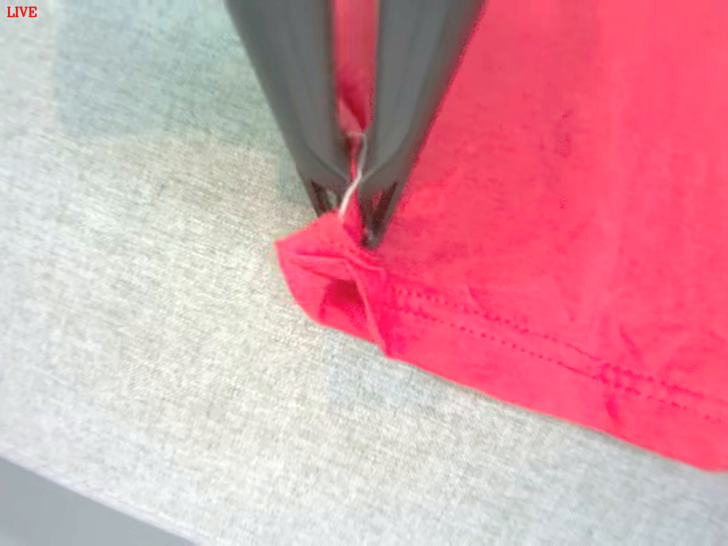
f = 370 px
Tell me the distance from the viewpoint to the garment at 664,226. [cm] 9.8
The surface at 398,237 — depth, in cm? 10.3
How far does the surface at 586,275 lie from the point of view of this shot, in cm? 10.0
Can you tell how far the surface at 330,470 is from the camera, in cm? 10.7
